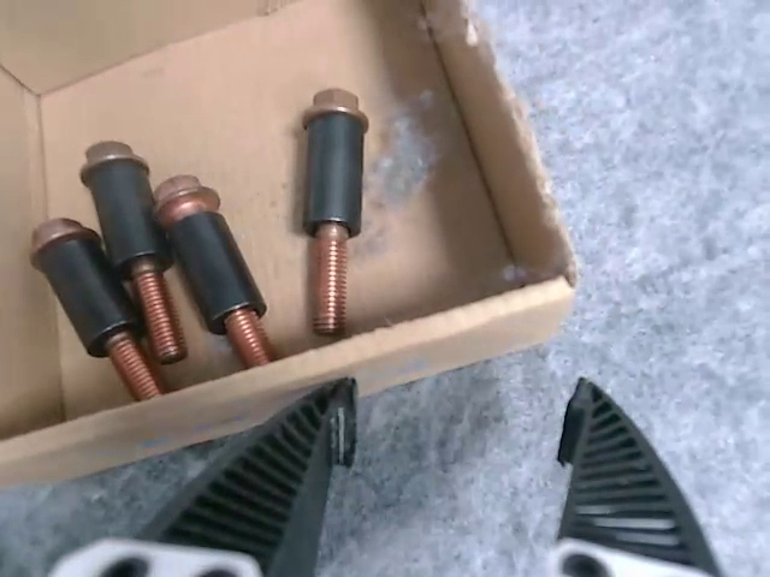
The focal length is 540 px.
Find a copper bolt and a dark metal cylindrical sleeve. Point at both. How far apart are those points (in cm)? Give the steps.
Copper bolt: at (132, 366), depth ≈ 16.0 cm
Dark metal cylindrical sleeve: at (223, 287), depth ≈ 15.6 cm
Offset in the image plane ≈ 3.6 cm
Depth offset = 16.0 − 15.6 = 0.4 cm
Distance = √(offset in the image plane² + depth offset²) = √(3.6² + 0.4²) = 3.6 cm
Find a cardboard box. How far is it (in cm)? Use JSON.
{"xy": [463, 275], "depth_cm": 16.1}
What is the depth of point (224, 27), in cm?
20.1
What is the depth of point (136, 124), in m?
0.195
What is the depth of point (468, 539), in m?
0.141
